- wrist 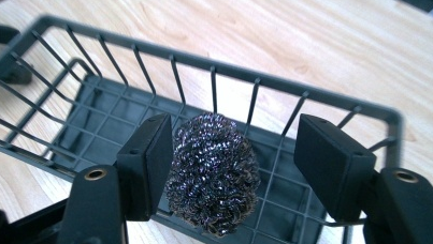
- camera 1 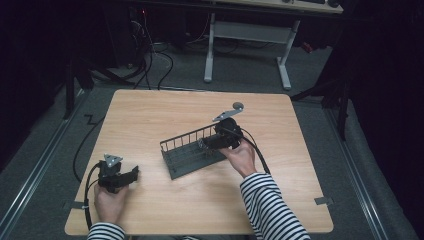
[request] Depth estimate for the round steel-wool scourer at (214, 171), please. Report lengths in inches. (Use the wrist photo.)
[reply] Approximately 4.4 inches.
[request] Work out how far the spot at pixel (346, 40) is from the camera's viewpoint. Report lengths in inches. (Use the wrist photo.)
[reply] Approximately 10.8 inches.
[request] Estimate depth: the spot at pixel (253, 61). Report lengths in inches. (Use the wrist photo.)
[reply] Approximately 10.4 inches.
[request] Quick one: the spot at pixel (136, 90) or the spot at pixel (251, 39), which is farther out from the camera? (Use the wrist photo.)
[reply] The spot at pixel (251, 39).
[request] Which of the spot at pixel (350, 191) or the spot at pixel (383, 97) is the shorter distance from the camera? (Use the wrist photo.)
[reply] The spot at pixel (350, 191).
